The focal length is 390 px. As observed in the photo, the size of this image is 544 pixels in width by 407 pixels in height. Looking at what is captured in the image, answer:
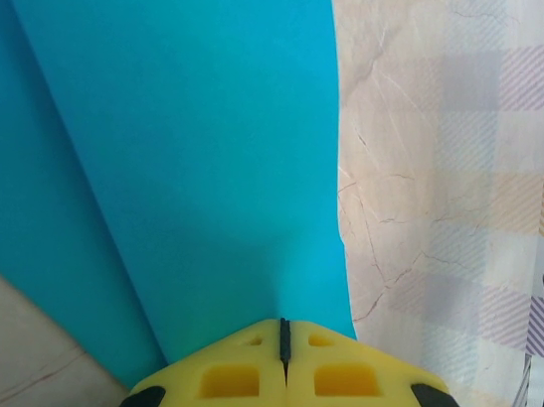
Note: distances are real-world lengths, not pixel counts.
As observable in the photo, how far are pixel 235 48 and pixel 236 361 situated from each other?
0.200ft

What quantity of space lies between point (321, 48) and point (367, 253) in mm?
70

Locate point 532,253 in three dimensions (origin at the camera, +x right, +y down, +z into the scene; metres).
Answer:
(0.310, 0.060, 0.453)

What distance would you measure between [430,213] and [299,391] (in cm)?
13.7

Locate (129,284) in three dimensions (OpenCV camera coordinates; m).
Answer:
(-0.024, 0.014, 0.068)

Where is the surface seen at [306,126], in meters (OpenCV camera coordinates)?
(0.009, -0.020, 0.099)

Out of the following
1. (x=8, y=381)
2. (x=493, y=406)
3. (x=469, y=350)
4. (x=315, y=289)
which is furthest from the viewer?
(x=493, y=406)

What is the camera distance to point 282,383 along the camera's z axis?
0.209ft

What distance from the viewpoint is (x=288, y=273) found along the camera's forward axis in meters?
0.10

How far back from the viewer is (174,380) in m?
0.07

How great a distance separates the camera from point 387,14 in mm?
127

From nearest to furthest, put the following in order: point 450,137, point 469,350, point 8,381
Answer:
point 8,381 → point 450,137 → point 469,350

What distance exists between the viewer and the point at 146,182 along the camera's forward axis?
0.07 meters

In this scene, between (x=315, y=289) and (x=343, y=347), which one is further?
(x=315, y=289)

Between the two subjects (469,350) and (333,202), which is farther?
(469,350)

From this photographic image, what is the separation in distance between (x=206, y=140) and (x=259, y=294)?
0.04 m

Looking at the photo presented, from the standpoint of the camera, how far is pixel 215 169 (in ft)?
0.26

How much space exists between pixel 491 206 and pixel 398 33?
0.616 ft

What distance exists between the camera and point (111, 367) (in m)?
0.07

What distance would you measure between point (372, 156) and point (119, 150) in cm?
8.8

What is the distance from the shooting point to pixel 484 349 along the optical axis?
0.996ft

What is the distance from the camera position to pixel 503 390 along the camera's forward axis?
0.40 metres

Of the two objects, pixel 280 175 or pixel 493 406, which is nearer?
pixel 280 175
